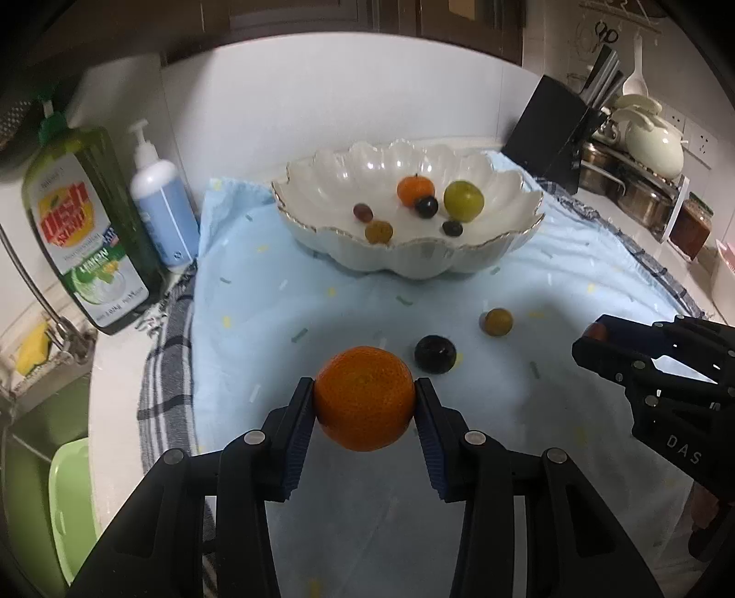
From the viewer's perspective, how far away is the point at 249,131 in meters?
0.28

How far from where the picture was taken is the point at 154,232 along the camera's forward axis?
233 mm

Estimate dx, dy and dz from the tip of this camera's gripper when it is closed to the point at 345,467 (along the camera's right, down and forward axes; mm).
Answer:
(-11, 54, 14)

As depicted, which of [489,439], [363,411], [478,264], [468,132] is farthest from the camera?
[468,132]

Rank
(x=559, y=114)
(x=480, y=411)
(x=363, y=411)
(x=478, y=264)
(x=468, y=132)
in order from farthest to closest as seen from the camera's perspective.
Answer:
1. (x=468, y=132)
2. (x=559, y=114)
3. (x=478, y=264)
4. (x=480, y=411)
5. (x=363, y=411)

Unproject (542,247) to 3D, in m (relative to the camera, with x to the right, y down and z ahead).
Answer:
(0.214, -0.078, 0.283)

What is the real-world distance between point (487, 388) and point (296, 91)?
15.18 inches

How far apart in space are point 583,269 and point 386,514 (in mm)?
322

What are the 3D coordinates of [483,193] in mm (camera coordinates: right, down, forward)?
(152, -151, 314)

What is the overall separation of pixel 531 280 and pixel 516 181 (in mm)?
130

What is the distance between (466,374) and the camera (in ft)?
0.61

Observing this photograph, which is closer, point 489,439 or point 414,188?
point 489,439

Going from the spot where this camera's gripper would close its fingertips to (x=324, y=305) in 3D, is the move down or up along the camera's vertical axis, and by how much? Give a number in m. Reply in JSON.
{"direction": "up", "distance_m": 0.040}

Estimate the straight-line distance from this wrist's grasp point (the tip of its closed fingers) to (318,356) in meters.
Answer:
0.07

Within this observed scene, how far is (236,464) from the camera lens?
60 millimetres

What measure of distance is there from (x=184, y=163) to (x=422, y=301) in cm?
32.1

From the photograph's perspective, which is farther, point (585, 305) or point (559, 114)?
point (559, 114)

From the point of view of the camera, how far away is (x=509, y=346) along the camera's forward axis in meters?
0.20

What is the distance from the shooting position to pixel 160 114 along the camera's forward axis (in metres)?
0.20

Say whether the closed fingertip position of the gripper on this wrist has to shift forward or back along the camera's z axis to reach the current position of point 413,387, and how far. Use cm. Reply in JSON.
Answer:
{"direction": "back", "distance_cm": 2.4}

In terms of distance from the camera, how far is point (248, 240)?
0.31m

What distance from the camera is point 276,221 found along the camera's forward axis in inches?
12.84

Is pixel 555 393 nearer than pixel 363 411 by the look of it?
No

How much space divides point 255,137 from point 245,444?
14.00 inches

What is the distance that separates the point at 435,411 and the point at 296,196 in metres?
0.27

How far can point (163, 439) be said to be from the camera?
150mm

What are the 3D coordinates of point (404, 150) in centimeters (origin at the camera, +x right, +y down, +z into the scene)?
(6.0, -23.7, 36.1)
